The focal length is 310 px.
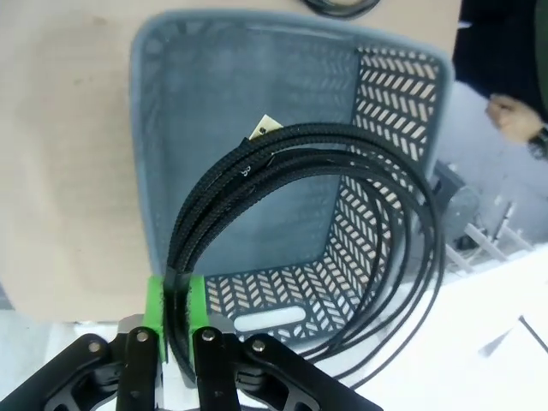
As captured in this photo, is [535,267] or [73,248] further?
[535,267]

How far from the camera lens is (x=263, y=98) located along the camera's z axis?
0.950ft

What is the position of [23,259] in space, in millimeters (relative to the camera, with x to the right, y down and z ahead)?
(-302, 58, 284)

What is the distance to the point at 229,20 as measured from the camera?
5.69 inches

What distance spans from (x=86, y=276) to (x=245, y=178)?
0.315 metres

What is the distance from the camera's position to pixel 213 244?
0.367 m

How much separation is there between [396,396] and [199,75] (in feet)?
3.641

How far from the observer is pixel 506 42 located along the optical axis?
0.417 m

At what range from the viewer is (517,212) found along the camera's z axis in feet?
6.866

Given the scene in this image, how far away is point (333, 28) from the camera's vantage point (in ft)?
0.536

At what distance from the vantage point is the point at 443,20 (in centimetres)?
28.3

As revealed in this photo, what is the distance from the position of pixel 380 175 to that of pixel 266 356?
96mm

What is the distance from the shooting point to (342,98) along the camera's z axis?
0.313 meters

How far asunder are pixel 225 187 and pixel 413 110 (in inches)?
7.86

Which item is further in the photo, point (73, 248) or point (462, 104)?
point (462, 104)

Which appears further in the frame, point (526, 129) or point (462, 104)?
point (462, 104)

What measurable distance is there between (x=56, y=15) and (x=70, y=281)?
30.2cm

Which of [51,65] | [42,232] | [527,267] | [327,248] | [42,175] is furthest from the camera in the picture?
[527,267]

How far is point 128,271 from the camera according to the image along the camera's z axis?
1.119ft

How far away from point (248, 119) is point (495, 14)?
1.951ft

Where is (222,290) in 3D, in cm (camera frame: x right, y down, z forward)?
(-6.3, 9.6, 36.5)

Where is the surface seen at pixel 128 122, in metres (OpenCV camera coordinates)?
(-0.134, -0.083, 0.256)

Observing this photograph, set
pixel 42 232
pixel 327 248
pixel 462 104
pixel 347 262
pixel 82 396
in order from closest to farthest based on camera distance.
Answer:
pixel 82 396 < pixel 42 232 < pixel 347 262 < pixel 327 248 < pixel 462 104
